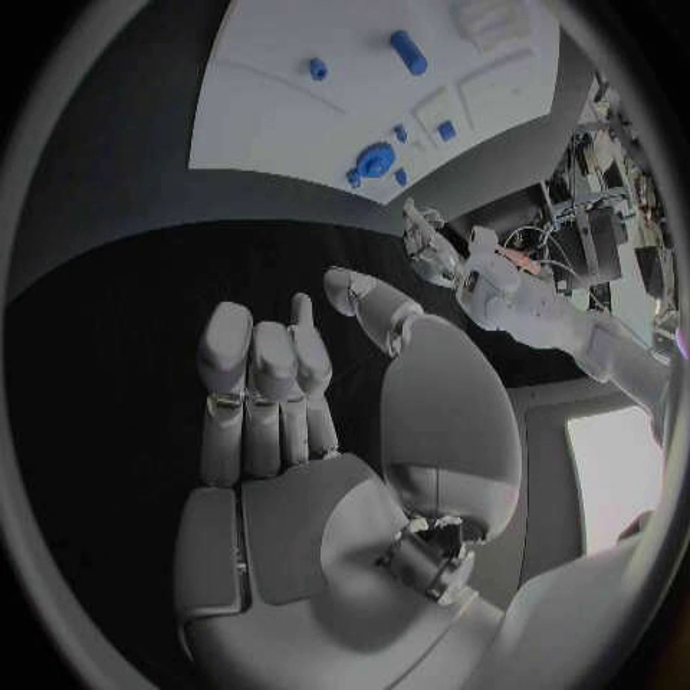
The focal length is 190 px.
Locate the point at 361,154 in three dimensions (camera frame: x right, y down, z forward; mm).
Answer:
(32, -219, 229)

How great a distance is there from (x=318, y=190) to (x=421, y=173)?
0.207m

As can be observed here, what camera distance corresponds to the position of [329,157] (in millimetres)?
221

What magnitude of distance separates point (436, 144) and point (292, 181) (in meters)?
0.235

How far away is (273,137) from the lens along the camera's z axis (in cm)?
16.0

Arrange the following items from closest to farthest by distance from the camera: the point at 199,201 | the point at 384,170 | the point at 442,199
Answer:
the point at 199,201
the point at 384,170
the point at 442,199

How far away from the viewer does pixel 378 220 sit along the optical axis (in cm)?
50.5

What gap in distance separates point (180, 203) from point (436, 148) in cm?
39.0

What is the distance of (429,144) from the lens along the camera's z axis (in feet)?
0.748

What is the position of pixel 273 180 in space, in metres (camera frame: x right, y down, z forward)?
(-0.092, -0.184, 0.228)

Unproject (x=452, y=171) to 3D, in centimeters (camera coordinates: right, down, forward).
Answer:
(24.7, -30.3, 32.0)

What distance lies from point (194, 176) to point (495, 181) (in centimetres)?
67.9

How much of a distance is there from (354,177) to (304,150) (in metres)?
0.094

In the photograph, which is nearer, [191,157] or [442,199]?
[191,157]

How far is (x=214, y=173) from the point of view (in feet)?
0.549

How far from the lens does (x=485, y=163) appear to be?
0.944ft

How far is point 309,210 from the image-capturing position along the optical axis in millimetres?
345

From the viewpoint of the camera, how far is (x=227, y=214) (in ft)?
0.821

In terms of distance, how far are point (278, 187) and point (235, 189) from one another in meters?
0.065

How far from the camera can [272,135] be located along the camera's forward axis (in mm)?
157

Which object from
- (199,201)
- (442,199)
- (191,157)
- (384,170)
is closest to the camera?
(191,157)

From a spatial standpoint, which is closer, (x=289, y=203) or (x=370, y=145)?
(x=370, y=145)

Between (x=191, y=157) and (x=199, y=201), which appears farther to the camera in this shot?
(x=199, y=201)
